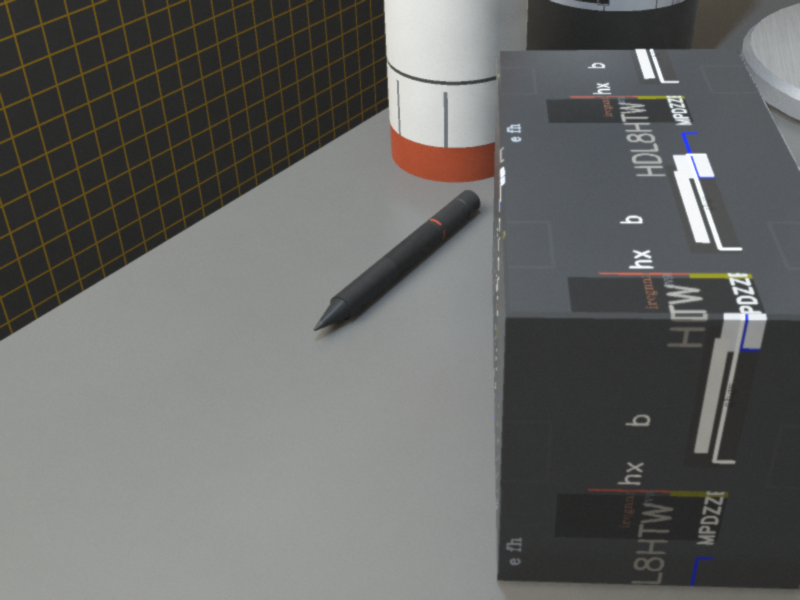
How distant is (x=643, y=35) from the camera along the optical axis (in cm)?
43.0

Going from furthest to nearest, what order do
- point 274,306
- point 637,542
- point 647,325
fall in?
point 274,306 > point 637,542 > point 647,325

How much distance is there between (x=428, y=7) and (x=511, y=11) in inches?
1.19

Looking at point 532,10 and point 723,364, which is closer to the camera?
point 723,364

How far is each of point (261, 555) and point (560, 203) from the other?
111 mm

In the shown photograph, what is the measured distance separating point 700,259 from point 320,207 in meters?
0.200

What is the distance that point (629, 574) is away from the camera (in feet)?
0.767

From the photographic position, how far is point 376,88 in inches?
40.42

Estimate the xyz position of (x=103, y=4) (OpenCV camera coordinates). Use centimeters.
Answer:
(-21.2, -21.1, 72.8)

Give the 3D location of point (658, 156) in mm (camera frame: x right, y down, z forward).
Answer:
(61, -34, 240)

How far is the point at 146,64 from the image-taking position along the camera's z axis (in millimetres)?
778

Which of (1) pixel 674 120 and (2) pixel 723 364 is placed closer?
(2) pixel 723 364

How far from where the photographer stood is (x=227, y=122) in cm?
87.0

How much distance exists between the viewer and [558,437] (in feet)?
0.689

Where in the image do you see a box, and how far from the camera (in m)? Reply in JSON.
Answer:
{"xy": [644, 322], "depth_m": 0.191}

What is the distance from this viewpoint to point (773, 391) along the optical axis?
0.199 m

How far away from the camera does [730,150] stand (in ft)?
0.792

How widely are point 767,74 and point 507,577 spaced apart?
284 mm
